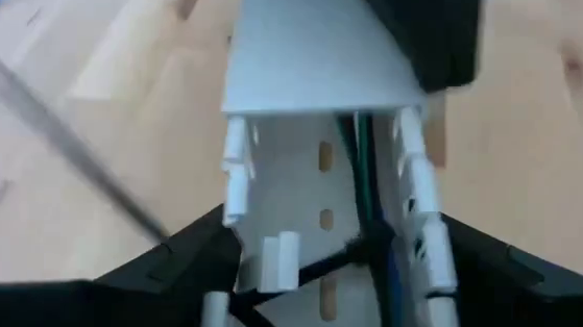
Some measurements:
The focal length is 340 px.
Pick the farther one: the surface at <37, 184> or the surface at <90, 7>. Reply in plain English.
Given the surface at <37, 184> and the surface at <90, 7>, the farther one from the lens is the surface at <90, 7>.
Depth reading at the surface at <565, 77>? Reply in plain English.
The camera sees the surface at <565, 77> at a depth of 11.5 centimetres.
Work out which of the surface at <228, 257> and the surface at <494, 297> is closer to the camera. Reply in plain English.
Weighing the surface at <228, 257> against the surface at <494, 297> for camera distance, the nearer is the surface at <494, 297>.
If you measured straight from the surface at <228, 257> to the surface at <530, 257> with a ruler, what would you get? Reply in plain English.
The direct distance between the surface at <228, 257> and the surface at <530, 257> works out to 6.7 centimetres.
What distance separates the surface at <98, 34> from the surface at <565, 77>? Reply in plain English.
The distance from the surface at <98, 34> to the surface at <565, 77> is 19.4 centimetres.
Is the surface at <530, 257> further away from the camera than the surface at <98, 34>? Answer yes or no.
No
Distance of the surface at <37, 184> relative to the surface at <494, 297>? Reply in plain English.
The estimated distance from the surface at <37, 184> to the surface at <494, 297> is 14.9 centimetres.
